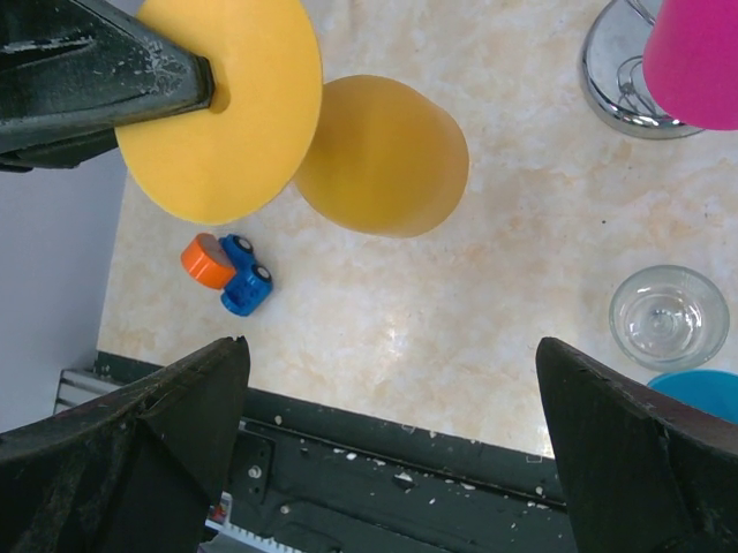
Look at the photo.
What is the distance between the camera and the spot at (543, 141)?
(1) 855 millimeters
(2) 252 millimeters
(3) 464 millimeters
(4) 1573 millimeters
3
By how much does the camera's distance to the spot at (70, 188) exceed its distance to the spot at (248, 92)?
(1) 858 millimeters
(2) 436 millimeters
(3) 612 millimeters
3
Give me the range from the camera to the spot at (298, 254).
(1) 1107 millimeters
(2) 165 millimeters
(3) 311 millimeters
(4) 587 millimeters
4
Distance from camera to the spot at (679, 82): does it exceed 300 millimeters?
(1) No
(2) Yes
1
